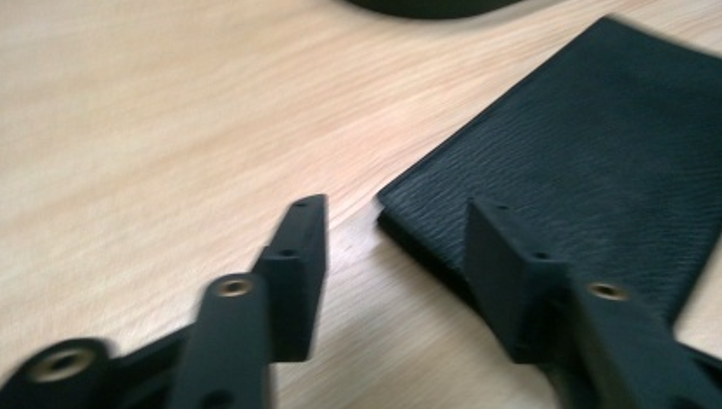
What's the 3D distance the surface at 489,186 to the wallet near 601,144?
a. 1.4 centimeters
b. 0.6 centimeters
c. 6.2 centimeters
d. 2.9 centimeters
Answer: c
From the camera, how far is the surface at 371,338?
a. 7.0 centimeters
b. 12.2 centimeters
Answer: b
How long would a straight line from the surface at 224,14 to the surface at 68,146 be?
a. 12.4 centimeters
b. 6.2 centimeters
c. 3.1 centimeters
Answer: a
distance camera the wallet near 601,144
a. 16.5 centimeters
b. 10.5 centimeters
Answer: a
